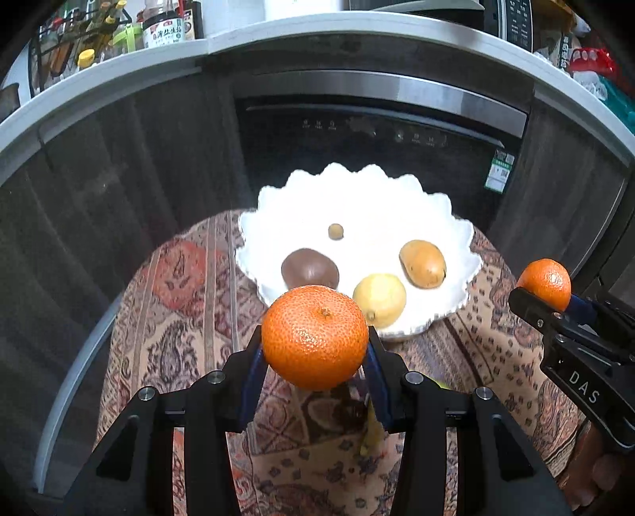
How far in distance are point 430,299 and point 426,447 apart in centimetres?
23.6

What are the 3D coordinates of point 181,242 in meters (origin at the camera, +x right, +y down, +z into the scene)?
(-0.223, -0.045, 0.366)

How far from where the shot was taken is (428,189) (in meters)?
0.438

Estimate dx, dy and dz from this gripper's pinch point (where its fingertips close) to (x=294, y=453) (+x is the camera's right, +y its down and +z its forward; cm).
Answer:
(-1.7, 12.9, 4.1)

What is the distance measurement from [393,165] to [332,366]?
448mm

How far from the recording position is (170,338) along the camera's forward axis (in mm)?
249

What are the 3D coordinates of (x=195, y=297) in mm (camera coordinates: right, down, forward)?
(-154, 36, 290)

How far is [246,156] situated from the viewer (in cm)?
53.8

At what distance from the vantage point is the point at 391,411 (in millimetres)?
62

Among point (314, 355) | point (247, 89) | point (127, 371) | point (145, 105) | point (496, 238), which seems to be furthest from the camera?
point (496, 238)

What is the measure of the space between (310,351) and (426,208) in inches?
12.21

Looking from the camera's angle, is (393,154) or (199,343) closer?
(199,343)

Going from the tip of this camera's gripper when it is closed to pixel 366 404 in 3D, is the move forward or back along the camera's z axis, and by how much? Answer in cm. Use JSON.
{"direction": "forward", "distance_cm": 6.9}

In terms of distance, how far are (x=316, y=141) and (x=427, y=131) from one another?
0.224 m

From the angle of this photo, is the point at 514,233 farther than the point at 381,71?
Yes

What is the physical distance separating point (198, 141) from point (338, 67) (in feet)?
1.086

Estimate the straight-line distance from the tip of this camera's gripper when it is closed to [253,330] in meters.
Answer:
0.149

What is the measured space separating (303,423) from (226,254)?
251mm

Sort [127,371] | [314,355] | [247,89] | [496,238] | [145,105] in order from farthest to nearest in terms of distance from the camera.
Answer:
[496,238] → [247,89] → [145,105] → [127,371] → [314,355]

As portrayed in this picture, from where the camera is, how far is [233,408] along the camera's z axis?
6.4 centimetres

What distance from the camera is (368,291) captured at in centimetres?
21.7

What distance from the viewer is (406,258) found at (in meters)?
0.282

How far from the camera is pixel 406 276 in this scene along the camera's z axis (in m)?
0.289

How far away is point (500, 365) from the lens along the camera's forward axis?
20.3 centimetres

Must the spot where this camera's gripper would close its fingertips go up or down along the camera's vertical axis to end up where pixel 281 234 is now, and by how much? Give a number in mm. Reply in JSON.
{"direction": "up", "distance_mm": 82}

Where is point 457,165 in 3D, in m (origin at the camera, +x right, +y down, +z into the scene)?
(0.270, -0.196, 0.372)

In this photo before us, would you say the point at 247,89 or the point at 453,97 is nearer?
the point at 453,97
